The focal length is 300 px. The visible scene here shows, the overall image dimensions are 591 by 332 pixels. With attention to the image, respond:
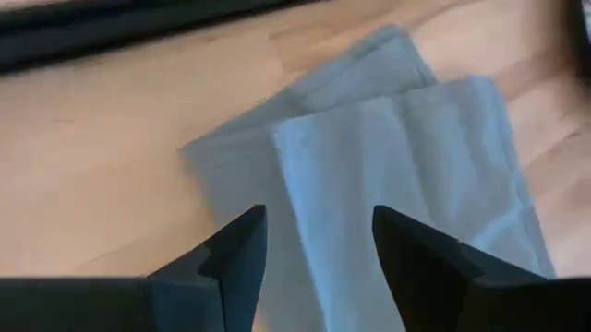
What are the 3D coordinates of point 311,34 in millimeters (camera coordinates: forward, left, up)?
(194, -9, 88)

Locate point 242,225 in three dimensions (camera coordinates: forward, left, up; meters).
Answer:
(0.085, 0.016, -0.016)

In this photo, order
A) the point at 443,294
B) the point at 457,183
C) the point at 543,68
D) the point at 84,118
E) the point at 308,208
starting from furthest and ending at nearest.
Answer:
the point at 543,68 → the point at 457,183 → the point at 308,208 → the point at 84,118 → the point at 443,294

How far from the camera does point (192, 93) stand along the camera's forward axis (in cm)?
16.5

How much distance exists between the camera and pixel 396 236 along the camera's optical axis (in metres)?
0.087

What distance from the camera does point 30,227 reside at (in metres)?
0.134

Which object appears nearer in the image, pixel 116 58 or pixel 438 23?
pixel 116 58

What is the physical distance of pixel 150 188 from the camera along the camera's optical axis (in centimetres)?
15.3

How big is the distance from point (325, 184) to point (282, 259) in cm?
5.2

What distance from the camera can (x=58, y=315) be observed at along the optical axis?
34 millimetres

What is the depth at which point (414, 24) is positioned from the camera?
22.7 centimetres

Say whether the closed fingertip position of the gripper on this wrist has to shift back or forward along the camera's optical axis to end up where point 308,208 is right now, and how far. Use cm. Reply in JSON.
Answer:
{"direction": "forward", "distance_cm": 7.3}

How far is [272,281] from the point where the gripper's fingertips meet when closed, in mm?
80

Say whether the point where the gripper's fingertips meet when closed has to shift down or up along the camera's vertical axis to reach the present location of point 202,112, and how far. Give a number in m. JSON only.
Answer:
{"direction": "up", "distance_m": 0.050}

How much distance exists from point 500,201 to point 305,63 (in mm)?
191

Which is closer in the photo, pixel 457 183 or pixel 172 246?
pixel 172 246

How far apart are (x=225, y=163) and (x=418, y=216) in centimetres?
13.7

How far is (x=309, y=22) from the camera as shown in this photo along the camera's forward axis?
0.194 meters

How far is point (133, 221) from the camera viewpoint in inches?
5.87

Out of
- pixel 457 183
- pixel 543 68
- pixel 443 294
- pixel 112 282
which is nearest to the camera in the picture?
pixel 112 282

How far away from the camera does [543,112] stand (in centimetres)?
27.5

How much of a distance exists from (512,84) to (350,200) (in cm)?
19.7

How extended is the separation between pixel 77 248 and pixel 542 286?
0.562 feet

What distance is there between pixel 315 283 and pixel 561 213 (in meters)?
0.251

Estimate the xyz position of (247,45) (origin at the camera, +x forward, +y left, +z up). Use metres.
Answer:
(0.178, 0.030, 0.074)

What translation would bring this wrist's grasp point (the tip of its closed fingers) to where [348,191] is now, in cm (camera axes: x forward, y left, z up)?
(8.4, -2.3, 0.5)

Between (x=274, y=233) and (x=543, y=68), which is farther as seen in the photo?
(x=543, y=68)
